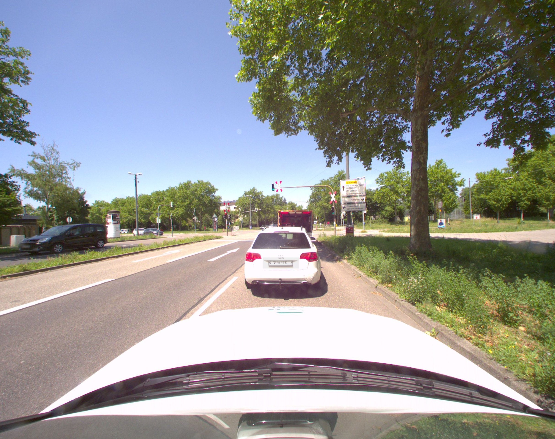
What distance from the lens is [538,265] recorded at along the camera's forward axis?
5363 millimetres

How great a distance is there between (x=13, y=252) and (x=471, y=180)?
70.6 meters

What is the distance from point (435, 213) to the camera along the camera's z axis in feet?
186

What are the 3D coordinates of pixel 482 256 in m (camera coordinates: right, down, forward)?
(5.81, 1.05, 6.15)

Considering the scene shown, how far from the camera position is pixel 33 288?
573 centimetres

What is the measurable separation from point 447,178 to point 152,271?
181 feet

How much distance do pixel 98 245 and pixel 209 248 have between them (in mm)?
8718

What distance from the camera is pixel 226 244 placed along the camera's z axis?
16.9 metres

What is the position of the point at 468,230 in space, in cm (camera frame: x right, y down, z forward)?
(1834, 104, 2091)

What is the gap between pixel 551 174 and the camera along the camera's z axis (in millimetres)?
38249

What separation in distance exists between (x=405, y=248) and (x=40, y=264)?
13086 mm

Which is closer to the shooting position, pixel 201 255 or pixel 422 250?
pixel 422 250

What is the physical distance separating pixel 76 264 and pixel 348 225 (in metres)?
55.9

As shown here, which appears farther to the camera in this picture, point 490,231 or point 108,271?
point 490,231

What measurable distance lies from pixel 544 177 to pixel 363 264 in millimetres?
56701

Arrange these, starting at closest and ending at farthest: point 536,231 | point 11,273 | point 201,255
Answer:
point 11,273
point 201,255
point 536,231

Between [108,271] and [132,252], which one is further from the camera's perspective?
[132,252]

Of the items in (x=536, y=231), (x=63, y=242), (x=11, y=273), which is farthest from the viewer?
(x=536, y=231)

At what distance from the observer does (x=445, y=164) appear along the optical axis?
47.4 meters

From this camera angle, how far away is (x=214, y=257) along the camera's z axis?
10202 millimetres

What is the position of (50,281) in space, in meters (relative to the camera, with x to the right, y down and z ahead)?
(-6.40, 1.74, 6.44)

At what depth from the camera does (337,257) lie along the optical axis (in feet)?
29.7

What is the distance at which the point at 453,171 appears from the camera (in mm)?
47651
